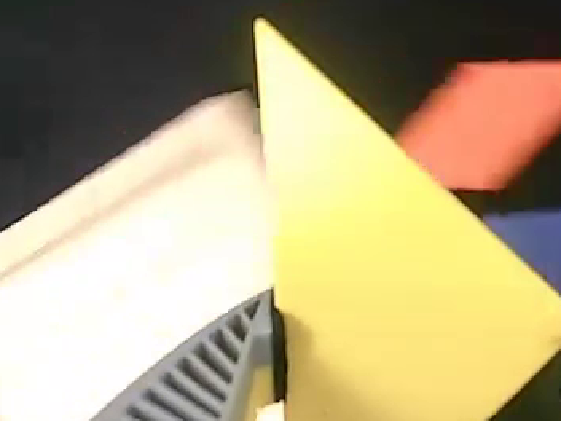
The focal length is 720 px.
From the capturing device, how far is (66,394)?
8.11 inches

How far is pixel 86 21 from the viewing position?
207 millimetres

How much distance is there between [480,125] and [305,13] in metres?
0.058

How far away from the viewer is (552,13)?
0.197 metres

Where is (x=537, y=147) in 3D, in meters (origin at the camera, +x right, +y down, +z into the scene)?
(0.072, -0.018, 0.197)

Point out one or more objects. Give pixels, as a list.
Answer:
- large yellow wooden triangle (388, 337)

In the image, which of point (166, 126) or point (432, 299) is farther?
point (166, 126)

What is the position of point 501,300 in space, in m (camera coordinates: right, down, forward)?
(0.037, 0.015, 0.118)

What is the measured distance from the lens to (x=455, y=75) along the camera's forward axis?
0.199m

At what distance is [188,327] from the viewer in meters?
0.204

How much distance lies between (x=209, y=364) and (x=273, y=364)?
0.034 feet

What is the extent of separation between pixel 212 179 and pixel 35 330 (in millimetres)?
64

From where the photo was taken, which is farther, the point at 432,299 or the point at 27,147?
the point at 27,147

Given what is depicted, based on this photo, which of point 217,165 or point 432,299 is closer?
point 432,299

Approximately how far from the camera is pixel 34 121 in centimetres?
20.8

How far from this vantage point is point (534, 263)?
19.8 centimetres

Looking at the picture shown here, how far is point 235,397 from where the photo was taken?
101 mm

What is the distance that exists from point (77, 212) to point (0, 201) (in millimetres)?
24
